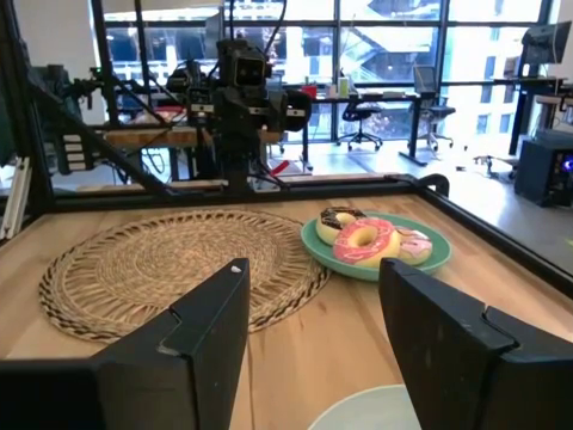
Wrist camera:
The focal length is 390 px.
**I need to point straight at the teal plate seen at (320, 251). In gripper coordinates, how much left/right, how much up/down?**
Right 3.5 cm; down 17.4 cm

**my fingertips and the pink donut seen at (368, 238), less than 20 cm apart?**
No

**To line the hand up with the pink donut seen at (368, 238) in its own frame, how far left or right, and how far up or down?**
Right 9.4 cm; down 14.8 cm

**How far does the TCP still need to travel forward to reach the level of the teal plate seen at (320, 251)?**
37.4 cm

